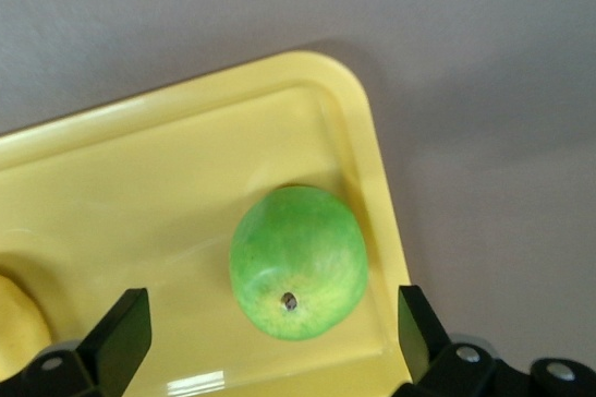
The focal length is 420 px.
What width must the gripper clear to close on the round green apple at [298, 262], in cm? Roughly is fine. Tell me briefly. -> About 8 cm.
